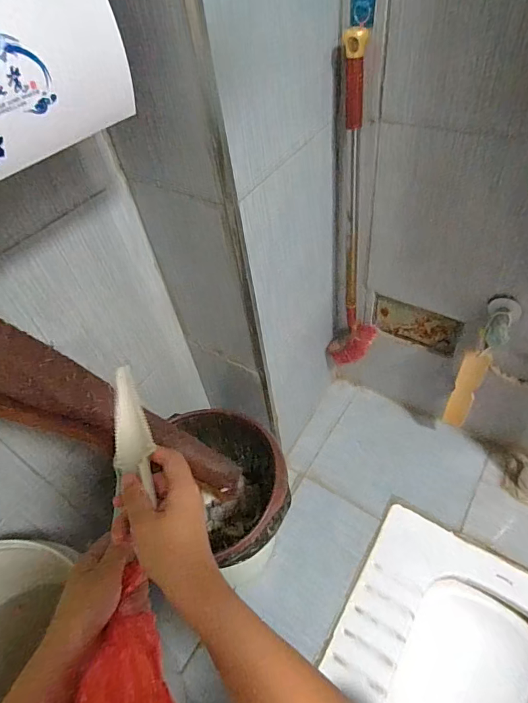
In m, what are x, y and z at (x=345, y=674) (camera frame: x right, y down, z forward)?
(0.127, 0.498, 0.668)

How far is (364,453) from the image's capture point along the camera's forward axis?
35.58 inches

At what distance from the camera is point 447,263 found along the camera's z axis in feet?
2.169

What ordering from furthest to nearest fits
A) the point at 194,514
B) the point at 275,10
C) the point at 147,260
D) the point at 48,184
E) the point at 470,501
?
the point at 470,501
the point at 147,260
the point at 48,184
the point at 275,10
the point at 194,514

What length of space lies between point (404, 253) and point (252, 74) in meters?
0.388

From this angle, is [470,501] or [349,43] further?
[470,501]

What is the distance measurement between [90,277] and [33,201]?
0.116 m

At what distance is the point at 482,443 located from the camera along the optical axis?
0.886 m

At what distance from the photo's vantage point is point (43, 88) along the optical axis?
1.010 ft

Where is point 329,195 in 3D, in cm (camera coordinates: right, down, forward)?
(10.3, -24.7, 66.3)

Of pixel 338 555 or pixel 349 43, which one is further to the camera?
pixel 338 555

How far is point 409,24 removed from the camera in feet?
1.557

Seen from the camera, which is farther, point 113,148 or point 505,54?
point 113,148

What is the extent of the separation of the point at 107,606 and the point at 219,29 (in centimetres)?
49.7

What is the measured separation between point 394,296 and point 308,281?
0.170m

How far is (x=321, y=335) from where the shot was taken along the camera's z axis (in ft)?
2.857

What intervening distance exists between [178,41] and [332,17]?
238 mm

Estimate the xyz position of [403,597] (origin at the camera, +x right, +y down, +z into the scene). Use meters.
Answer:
(0.238, 0.418, 0.731)

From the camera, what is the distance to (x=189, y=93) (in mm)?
395

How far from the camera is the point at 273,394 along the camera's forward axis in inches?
29.29

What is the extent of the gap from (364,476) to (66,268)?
67.3 cm

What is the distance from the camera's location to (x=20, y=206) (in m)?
0.451

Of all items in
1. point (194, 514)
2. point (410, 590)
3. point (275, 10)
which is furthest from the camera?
point (410, 590)
